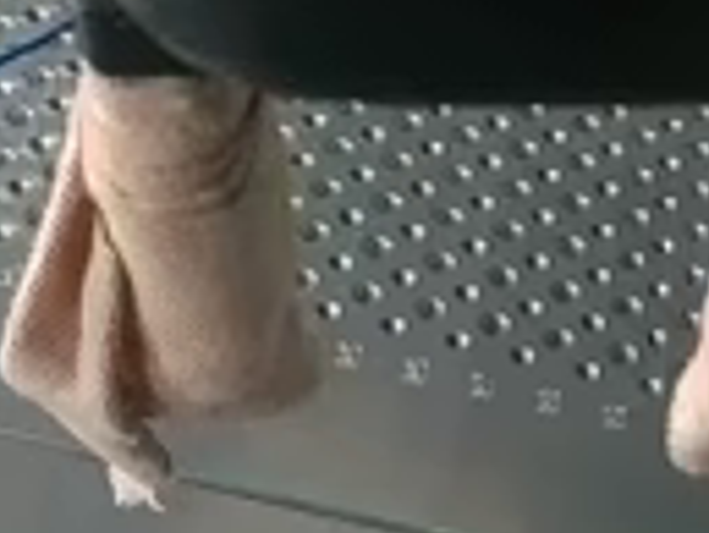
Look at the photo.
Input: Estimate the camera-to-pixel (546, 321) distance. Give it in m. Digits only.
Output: 0.505
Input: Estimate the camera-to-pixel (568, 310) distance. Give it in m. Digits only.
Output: 0.510
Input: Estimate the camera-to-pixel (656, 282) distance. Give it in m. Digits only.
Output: 0.523
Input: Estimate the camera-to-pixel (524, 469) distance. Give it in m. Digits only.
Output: 0.466
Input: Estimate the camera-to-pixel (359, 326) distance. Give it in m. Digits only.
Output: 0.493
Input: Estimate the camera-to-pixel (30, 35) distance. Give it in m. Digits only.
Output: 0.560
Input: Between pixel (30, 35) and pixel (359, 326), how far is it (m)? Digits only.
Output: 0.159
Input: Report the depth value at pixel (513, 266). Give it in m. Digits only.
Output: 0.519
